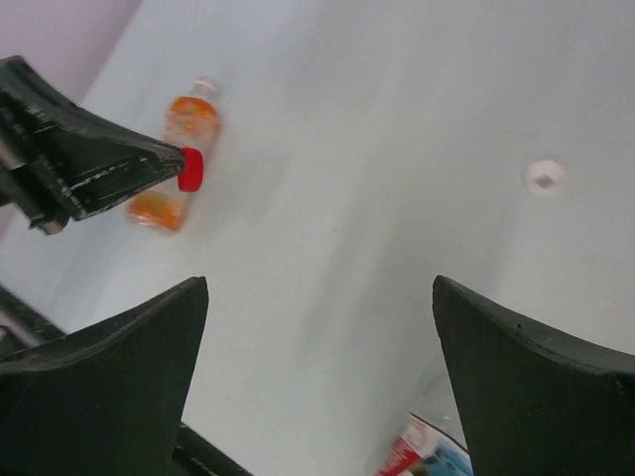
Were the two exactly the same model, which would appear bigger in this gripper's view, the orange bottle located at <192, 121> or the red cap located at <190, 180>?
A) the red cap B) the orange bottle
A) the red cap

A gripper starting at the camera moves straight at a fixed speed. Which of the orange bottle located at <192, 121> or the red cap located at <190, 180> takes less time to reach?
A) the red cap B) the orange bottle
A) the red cap

